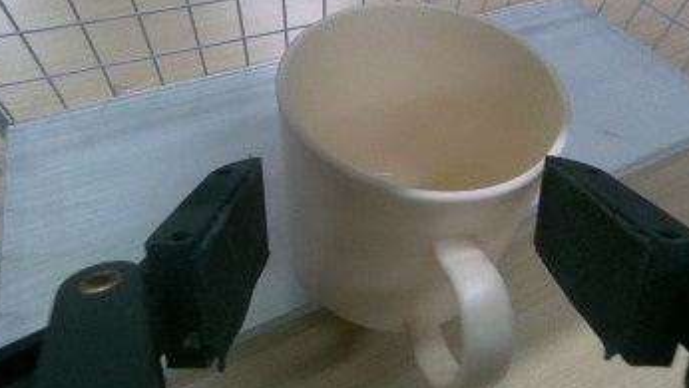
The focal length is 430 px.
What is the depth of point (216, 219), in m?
0.075
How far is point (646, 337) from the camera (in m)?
0.069
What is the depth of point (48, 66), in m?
0.270
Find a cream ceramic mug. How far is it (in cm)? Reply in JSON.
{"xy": [423, 104], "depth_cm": 18.9}
